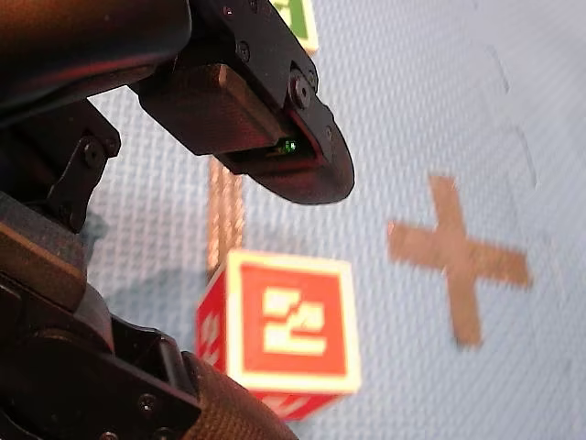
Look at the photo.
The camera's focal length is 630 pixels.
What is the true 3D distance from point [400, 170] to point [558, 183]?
102 mm
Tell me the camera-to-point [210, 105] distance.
110 mm
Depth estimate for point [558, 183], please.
268 mm
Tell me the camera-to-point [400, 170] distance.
227 mm
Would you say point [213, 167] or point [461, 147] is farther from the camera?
point [461, 147]
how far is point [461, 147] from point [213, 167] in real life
115 mm
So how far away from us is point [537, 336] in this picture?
216 mm
